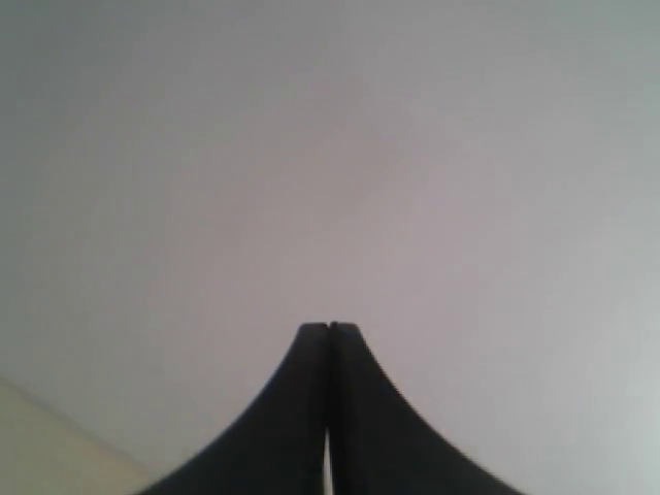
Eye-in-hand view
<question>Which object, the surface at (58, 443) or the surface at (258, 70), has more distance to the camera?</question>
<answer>The surface at (58, 443)</answer>
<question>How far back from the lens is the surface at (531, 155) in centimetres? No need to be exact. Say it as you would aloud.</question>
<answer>Fifty-eight centimetres</answer>
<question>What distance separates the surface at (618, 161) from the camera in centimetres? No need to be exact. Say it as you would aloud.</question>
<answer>Fifty-nine centimetres</answer>
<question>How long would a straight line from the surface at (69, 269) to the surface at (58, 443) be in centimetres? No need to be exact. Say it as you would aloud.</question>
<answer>Twenty-two centimetres</answer>
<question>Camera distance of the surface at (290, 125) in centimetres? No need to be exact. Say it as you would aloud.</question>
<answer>Fifty-six centimetres</answer>
